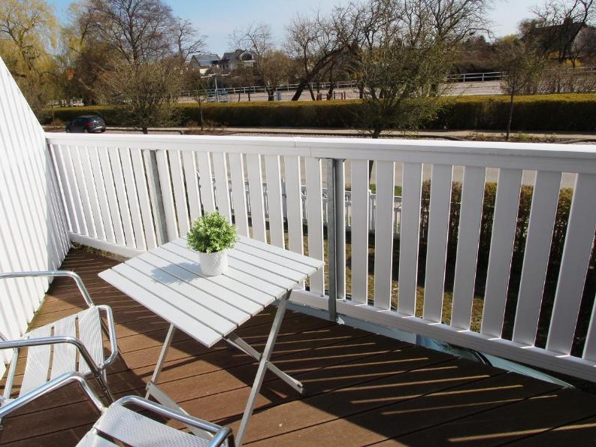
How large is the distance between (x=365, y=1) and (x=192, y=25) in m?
19.0

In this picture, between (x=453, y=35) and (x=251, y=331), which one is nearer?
(x=251, y=331)

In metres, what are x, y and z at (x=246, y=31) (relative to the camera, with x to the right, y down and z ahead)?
(-4.25, -15.76, 34.73)

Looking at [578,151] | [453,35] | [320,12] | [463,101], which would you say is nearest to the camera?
[578,151]

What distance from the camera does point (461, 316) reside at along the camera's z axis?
232cm

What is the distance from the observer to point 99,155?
3.52 meters

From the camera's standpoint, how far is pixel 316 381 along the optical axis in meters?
2.20

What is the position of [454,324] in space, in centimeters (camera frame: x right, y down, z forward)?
(84, 55, 236)

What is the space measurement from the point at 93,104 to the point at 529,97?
106ft

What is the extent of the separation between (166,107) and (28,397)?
710 inches

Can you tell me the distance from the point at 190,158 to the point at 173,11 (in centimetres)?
3931

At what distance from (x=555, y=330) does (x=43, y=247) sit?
3559 millimetres

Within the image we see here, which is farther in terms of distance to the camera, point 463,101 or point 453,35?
point 453,35

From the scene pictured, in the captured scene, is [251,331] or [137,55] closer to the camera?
[251,331]

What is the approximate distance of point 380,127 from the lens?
38.4ft

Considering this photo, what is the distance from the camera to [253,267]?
203 centimetres

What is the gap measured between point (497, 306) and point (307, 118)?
20.7 meters

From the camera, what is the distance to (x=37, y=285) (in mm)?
3054

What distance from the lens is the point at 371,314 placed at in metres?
2.60

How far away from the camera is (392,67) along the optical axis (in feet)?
34.7

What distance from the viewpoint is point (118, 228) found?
372cm

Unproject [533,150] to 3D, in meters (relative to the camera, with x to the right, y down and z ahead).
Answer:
(0.99, -0.31, 1.85)

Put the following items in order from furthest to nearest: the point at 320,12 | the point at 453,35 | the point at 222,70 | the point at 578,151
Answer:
1. the point at 222,70
2. the point at 320,12
3. the point at 453,35
4. the point at 578,151
